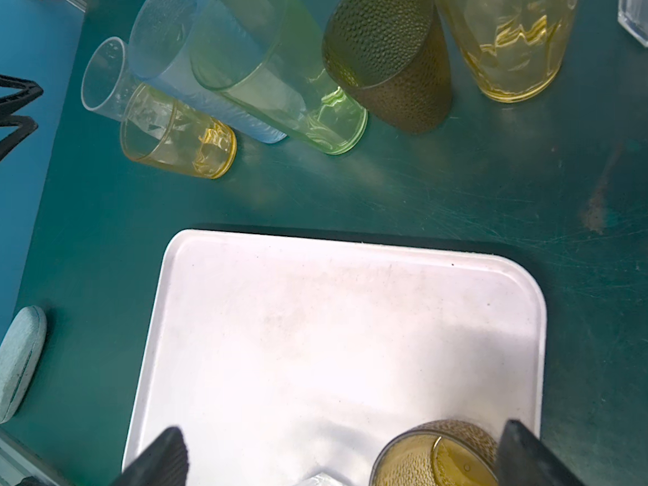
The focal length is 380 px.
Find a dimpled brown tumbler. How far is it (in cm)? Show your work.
Location: (376, 41)
Opposite edges: (327, 69), (445, 41)
Span in the image = sqrt((445 - 327)**2 + (69 - 41)**2) = 121 px
Actual span ~ 7.4 cm
Distance = focal length * actual span / span in the image = 380 * 7.4 / 121 = 23.2 cm
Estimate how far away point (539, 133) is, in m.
0.267
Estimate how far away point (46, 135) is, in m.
0.660
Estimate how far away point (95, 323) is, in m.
0.494
